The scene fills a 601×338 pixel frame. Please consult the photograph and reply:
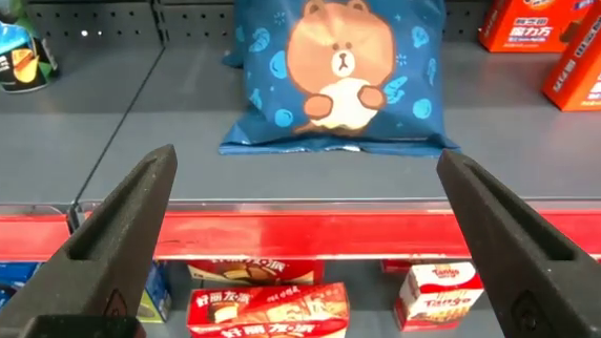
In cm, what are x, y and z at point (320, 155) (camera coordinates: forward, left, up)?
(30.8, -1.9, 1.1)

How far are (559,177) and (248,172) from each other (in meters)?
0.265

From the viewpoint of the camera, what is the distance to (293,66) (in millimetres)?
262

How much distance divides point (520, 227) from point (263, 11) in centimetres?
23.8

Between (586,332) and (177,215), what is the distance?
249 millimetres

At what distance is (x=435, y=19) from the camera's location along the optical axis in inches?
11.41

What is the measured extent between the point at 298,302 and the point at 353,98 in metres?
0.370

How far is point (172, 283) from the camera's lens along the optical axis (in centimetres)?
62.0

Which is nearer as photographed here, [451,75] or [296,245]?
[296,245]

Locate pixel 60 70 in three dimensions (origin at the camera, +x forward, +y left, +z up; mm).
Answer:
(410, 296, 121)

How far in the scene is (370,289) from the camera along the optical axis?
25.91 inches

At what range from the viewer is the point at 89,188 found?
0.911 feet

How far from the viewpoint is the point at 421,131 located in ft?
0.971

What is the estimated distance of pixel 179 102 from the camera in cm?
36.5

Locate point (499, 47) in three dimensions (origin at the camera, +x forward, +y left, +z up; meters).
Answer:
(0.459, -0.262, 0.160)

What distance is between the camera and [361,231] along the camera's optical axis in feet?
0.910

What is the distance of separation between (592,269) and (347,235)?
8.12 inches

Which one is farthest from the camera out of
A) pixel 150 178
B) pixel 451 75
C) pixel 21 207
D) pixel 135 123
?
pixel 451 75

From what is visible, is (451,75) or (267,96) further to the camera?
(451,75)

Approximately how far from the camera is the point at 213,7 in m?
0.433

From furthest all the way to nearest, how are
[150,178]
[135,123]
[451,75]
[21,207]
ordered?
1. [451,75]
2. [135,123]
3. [21,207]
4. [150,178]

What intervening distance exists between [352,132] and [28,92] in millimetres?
368

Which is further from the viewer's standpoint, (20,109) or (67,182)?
(20,109)
